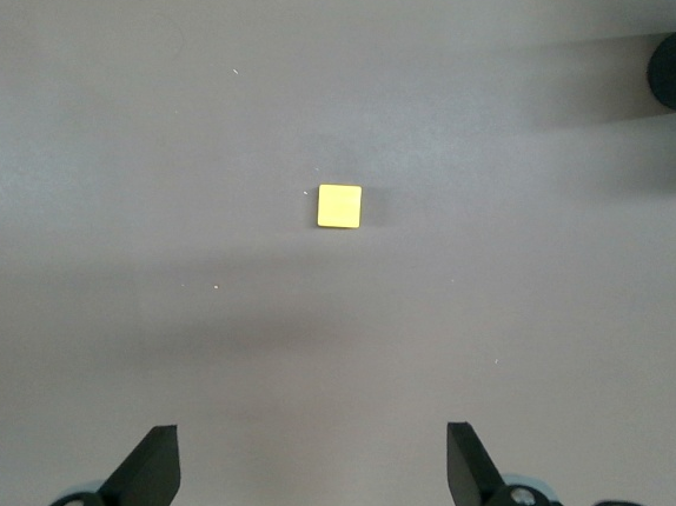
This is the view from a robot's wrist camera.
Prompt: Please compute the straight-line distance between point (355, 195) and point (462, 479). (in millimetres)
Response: 431 mm

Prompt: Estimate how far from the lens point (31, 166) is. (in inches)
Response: 23.3 in

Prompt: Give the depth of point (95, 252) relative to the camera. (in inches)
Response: 23.9 in

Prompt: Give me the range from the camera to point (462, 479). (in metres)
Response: 0.131 m

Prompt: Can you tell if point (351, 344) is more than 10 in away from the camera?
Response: yes

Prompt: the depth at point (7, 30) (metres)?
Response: 0.571 m

